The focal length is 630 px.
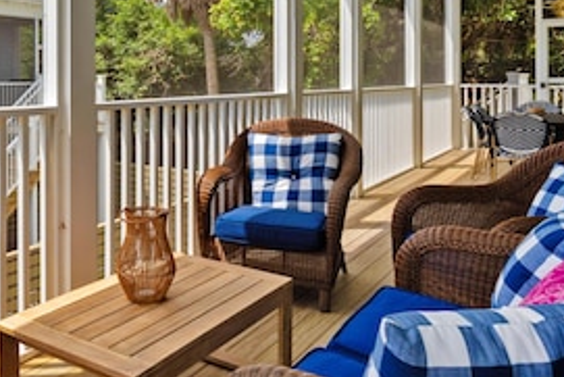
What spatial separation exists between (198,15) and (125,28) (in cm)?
233

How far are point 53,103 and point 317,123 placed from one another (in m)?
1.56

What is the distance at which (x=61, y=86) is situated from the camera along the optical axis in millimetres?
2549

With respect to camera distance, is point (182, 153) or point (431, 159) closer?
point (182, 153)

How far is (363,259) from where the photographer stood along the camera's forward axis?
4175 mm

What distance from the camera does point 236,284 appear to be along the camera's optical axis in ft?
7.37

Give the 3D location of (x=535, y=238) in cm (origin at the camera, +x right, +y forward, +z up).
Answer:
(61, 176, -11)

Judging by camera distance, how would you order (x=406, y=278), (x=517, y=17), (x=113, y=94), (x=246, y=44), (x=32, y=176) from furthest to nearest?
(x=517, y=17) > (x=246, y=44) > (x=113, y=94) > (x=32, y=176) > (x=406, y=278)

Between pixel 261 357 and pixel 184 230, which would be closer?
pixel 261 357

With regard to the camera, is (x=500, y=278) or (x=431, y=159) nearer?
(x=500, y=278)

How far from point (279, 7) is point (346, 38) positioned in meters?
1.47

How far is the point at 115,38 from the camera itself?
3709mm

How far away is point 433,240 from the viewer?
2122mm

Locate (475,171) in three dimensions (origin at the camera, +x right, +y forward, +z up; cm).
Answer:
(214, 779, 24)

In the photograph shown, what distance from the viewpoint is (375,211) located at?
217 inches

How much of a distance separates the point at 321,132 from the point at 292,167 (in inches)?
10.8

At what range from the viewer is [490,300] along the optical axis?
6.63 ft

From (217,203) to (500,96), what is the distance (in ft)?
28.3

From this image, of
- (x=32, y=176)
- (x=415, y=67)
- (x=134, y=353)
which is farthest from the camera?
(x=415, y=67)

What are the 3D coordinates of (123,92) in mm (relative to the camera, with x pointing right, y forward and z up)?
(-982, 3759, 590)

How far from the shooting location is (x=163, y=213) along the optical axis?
1.97 metres

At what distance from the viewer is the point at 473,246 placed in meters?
2.08

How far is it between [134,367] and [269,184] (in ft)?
6.41
